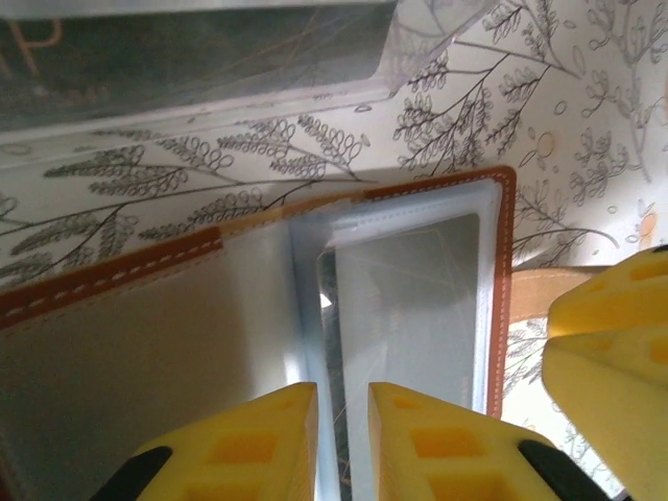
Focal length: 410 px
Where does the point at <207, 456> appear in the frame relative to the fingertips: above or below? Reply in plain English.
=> In the frame, the point at <207, 456> is below the fingertips.
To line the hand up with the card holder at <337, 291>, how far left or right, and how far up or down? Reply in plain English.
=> Getting the TCP in line with the card holder at <337, 291> takes 0.2 centimetres left and 2.0 centimetres up.
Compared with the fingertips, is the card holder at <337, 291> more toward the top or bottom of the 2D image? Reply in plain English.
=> The card holder at <337, 291> is nearer the top of the 2D image than the fingertips.
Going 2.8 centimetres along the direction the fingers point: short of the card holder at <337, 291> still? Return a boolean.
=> False
